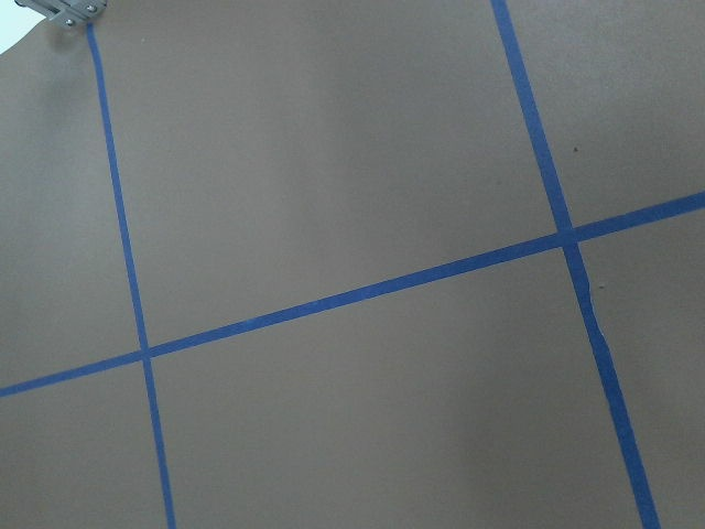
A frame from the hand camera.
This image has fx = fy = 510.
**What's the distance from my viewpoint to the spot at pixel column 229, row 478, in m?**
It's 0.448 meters away.

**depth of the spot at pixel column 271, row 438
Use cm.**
Close to 43.4 centimeters.

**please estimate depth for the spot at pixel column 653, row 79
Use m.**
Roughly 0.334 meters from the viewpoint.

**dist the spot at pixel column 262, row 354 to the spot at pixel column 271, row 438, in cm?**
About 7.1 centimeters, straight-line.

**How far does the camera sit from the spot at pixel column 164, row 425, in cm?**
Close to 48.1 centimeters.

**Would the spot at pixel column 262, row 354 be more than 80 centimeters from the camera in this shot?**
No.

